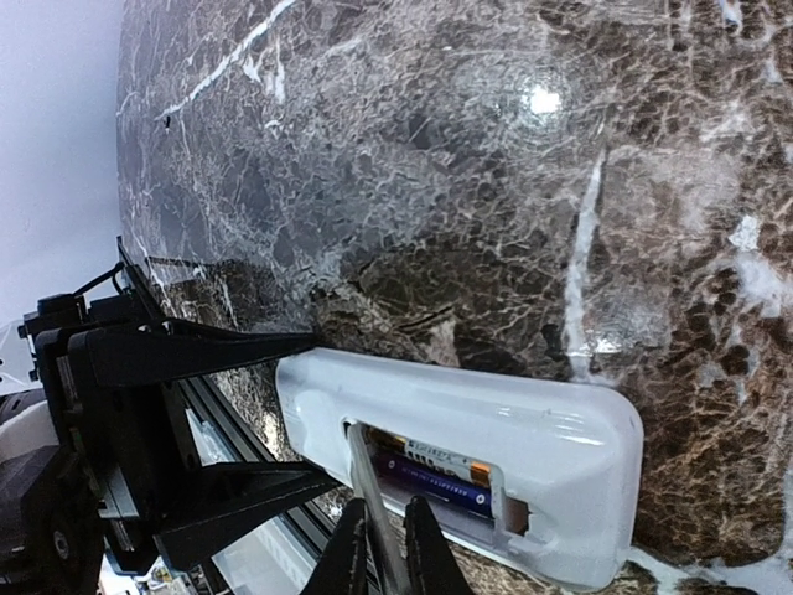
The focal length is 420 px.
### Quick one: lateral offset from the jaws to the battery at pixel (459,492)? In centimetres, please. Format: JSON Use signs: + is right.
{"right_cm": 1.7}

